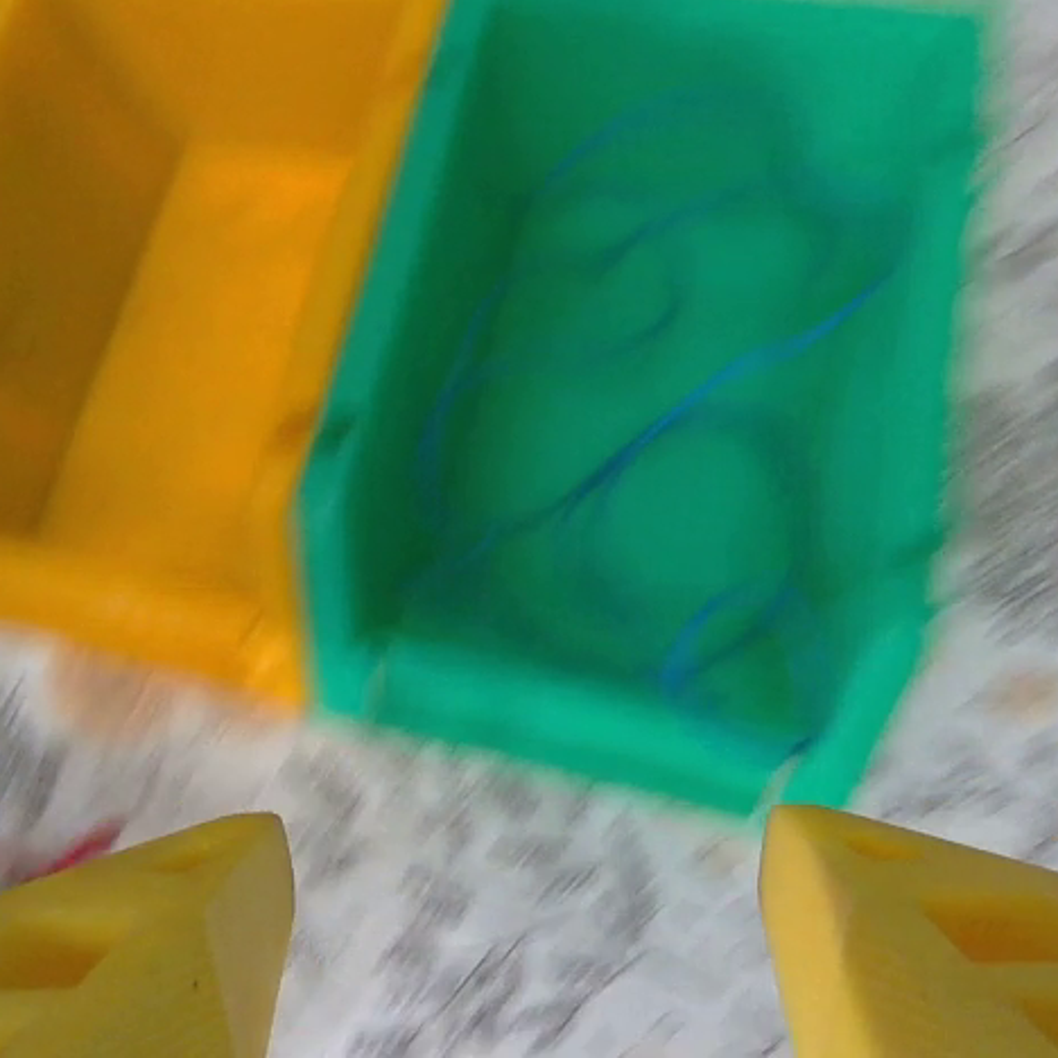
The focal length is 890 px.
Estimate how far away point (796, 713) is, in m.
0.198
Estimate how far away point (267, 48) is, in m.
0.238
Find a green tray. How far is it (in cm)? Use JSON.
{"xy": [656, 181], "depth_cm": 25.5}
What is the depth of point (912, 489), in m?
0.160
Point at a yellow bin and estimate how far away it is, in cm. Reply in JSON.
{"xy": [53, 412], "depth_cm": 26.0}
